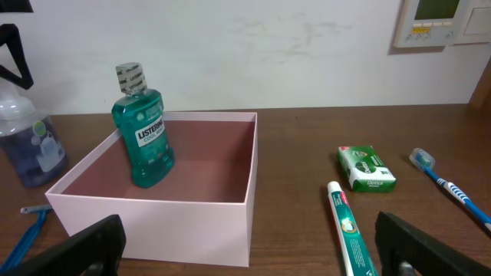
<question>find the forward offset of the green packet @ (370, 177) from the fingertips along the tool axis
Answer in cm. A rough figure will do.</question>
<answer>22cm</answer>
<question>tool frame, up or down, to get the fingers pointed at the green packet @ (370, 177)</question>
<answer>Down</answer>
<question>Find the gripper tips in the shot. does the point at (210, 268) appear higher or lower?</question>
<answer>Lower</answer>
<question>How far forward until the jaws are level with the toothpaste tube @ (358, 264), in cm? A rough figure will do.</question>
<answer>10cm</answer>
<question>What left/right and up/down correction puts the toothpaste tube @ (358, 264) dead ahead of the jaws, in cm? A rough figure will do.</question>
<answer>11cm right and 14cm down</answer>
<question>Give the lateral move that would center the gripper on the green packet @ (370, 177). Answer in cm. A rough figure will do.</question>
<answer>17cm right</answer>
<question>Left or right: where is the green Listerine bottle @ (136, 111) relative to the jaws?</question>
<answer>Left</answer>
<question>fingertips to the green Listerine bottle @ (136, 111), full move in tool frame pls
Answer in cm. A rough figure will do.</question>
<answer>14cm left, 3cm down and 23cm forward</answer>
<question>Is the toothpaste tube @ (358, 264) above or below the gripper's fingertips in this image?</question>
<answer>Below</answer>
